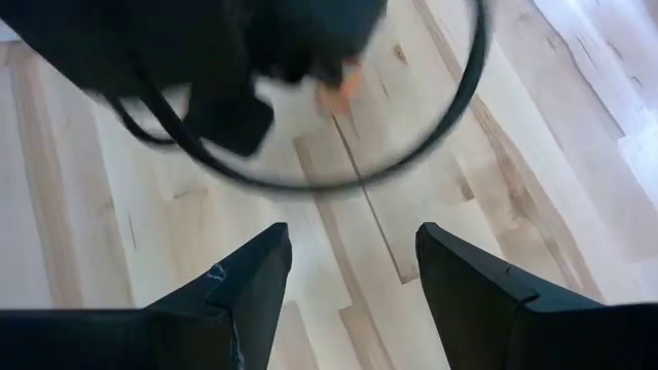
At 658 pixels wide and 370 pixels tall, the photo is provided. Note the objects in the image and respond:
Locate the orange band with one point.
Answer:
(348, 82)

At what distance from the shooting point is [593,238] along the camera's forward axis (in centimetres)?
27.5

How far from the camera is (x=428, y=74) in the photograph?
31.8cm

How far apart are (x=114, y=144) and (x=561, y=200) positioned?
1.358ft

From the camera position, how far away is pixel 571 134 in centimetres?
29.5

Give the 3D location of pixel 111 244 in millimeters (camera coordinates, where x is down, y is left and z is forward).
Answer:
(54, 197, 303)

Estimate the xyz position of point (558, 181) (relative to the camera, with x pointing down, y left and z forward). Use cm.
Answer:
(-0.3, -20.0, 28.7)

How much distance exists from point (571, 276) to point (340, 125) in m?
0.23

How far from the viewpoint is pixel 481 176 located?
11.54 inches

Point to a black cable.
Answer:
(432, 134)

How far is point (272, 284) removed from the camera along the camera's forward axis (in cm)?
8.5

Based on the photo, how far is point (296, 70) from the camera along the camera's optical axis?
211mm

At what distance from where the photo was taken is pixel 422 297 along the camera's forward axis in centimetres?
27.4

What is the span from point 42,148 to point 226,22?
33.9 centimetres

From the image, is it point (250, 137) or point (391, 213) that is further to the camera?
point (391, 213)

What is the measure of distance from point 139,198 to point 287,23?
228 mm

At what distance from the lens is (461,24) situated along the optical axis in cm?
32.8

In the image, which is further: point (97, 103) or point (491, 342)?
point (97, 103)

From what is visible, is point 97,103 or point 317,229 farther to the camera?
point 97,103
